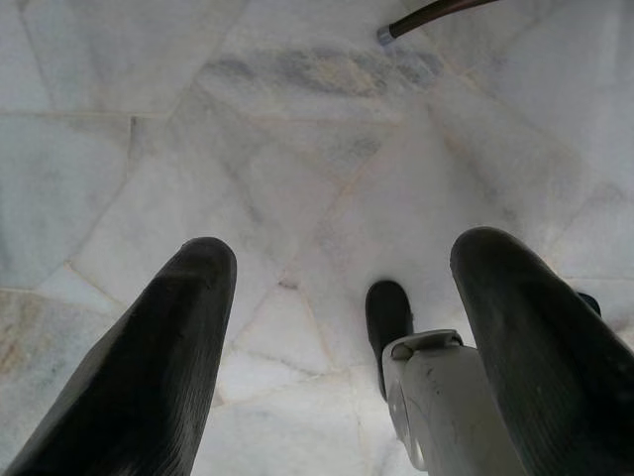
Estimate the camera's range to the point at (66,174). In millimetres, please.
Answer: 701 millimetres
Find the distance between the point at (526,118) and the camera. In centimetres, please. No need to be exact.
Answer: 64 centimetres
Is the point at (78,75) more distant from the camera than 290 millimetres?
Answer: yes
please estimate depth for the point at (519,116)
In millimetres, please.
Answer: 637 millimetres
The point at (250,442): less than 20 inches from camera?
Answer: no
